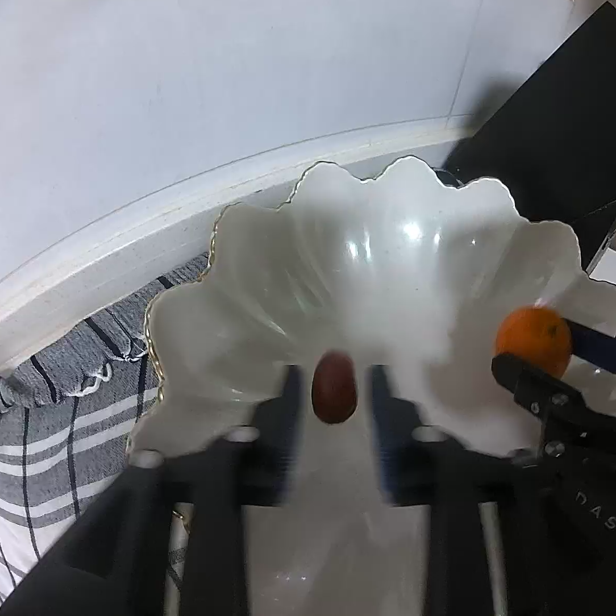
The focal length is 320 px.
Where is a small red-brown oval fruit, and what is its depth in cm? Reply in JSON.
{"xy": [334, 393], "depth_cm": 11.2}
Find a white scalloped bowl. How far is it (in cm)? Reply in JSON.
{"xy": [391, 262], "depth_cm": 21.0}
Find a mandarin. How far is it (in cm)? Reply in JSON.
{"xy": [535, 339], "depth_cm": 13.4}
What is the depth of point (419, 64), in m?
0.200
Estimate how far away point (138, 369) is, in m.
0.177
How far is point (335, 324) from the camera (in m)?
0.195
